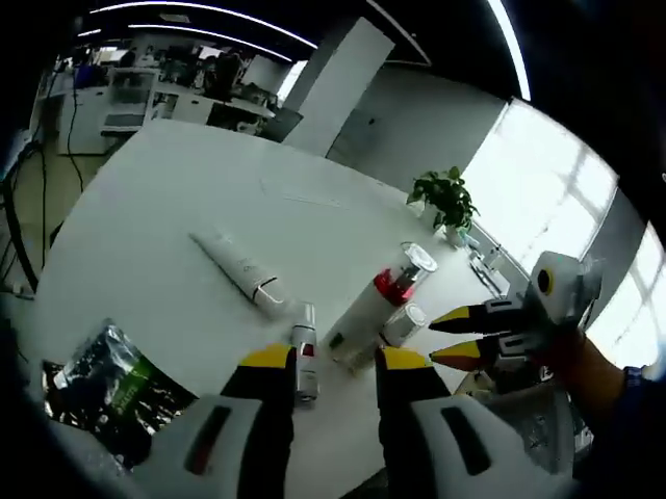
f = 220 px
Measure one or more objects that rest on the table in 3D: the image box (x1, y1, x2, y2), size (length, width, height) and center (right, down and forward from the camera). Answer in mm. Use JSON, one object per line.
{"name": "white squeeze tube", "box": [190, 231, 292, 318], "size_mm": [185, 34, 30], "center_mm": [-129, 22, 273]}

